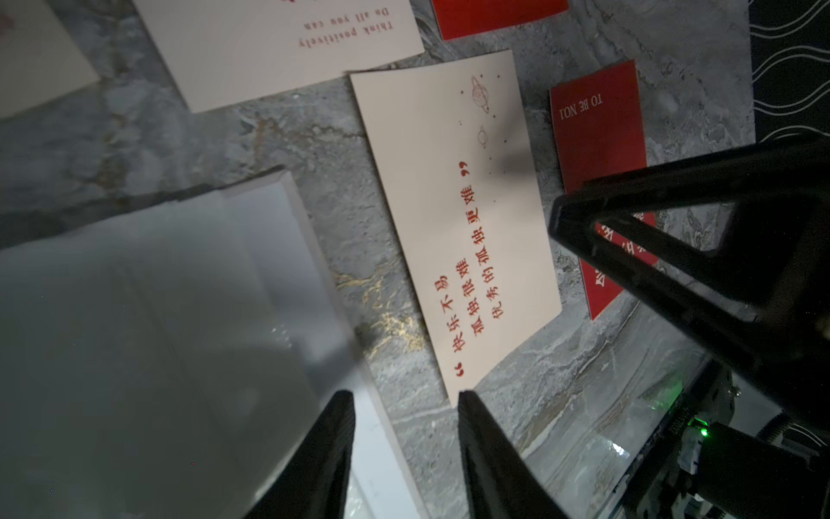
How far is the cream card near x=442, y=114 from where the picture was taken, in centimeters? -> Roughly 13.3 cm
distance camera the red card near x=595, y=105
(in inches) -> Roughly 7.4 in
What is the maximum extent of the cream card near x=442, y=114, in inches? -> Roughly 5.6 in
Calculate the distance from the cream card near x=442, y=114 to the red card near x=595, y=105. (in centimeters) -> Roughly 12.2 cm
